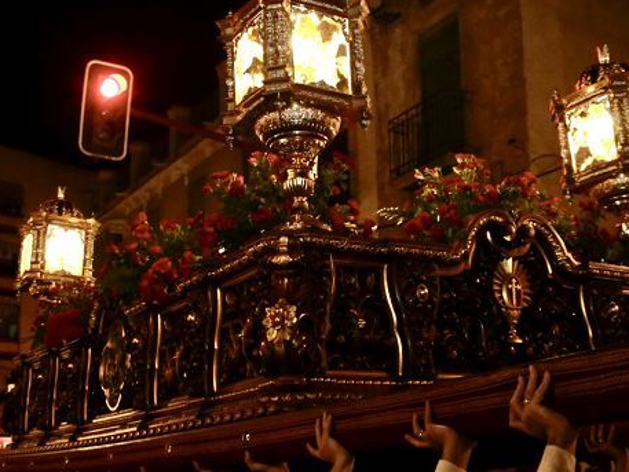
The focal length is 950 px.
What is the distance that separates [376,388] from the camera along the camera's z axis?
4.51 metres

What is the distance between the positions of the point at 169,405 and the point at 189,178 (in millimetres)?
16755

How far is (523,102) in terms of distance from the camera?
11.8 meters

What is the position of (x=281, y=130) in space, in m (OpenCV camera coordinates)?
(-0.17, -0.54, 4.84)

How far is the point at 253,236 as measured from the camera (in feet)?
19.6

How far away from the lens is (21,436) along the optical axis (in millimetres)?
9411

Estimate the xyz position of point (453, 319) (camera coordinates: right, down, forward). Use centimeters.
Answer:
(74, 44, 499)

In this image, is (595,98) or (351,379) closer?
(351,379)

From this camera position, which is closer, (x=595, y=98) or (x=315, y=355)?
(x=315, y=355)

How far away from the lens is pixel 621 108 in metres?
5.61

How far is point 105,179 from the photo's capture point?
95.1 ft

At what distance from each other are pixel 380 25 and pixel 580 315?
972 centimetres

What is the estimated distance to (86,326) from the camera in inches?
304

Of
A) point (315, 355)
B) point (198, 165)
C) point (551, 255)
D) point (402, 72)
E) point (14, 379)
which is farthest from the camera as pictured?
point (198, 165)

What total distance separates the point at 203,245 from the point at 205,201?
14.7 m

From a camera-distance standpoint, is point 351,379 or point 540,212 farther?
point 540,212

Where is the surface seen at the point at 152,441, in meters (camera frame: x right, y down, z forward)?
(-0.82, 1.04, 4.78)

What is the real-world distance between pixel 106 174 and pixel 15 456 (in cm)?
2212

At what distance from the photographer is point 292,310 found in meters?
4.43

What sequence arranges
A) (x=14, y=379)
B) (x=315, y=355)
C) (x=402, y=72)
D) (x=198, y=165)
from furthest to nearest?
(x=198, y=165)
(x=402, y=72)
(x=14, y=379)
(x=315, y=355)

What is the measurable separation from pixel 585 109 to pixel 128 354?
11.4ft

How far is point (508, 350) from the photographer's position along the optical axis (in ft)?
16.6

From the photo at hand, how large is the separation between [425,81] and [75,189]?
25624 millimetres
